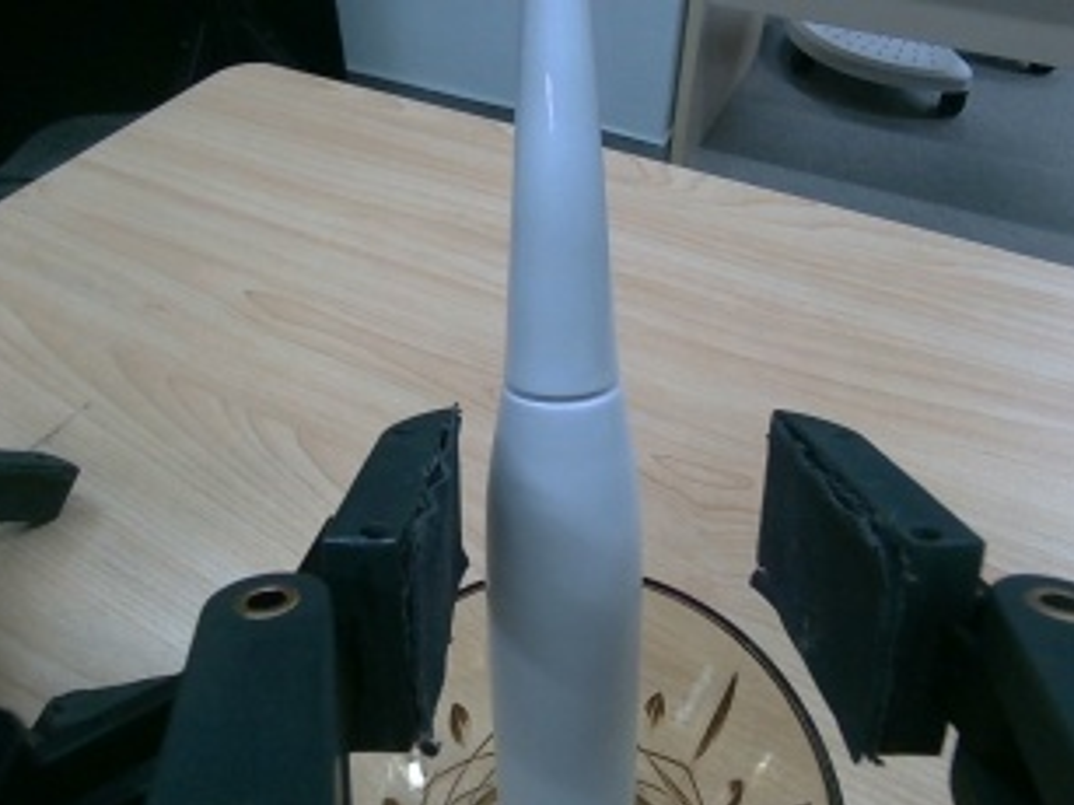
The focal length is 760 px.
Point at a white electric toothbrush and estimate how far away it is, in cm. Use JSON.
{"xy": [561, 481], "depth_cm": 9.0}
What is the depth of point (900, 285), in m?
0.338
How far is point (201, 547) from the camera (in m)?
0.249
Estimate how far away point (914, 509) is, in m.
0.075
